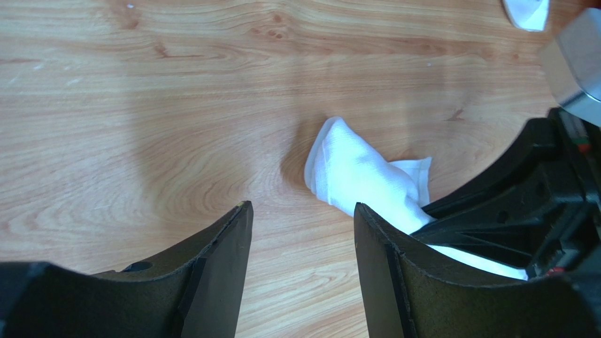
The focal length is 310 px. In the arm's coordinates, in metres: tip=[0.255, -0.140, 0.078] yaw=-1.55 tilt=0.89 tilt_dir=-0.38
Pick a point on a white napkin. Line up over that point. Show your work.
White napkin: at (351, 176)
Going straight down, the gripper lands at: (258, 191)
Gap right in the picture ≈ 0.055 m
Gap up in the picture ≈ 0.012 m
Picture right, in the arm's axes = (cos(yaw), sin(yaw)) = (cos(-1.55), sin(-1.55)) = (0.021, -1.000)
Picture up, in the arm's axes = (-sin(yaw), cos(yaw)) = (1.000, 0.021)
Move = gap right × picture right + gap up × picture up = 0.055 × (0.021, -1.000) + 0.012 × (1.000, 0.021) = (0.013, -0.055) m
New position = tip + move = (0.255, -0.140) + (0.013, -0.055) = (0.268, -0.195) m
Length of the move = √(0.013² + (-0.055)²) = 0.057 m
Lined up to begin with (within 0.02 m)? 0.057 ≥ 0.02, so no
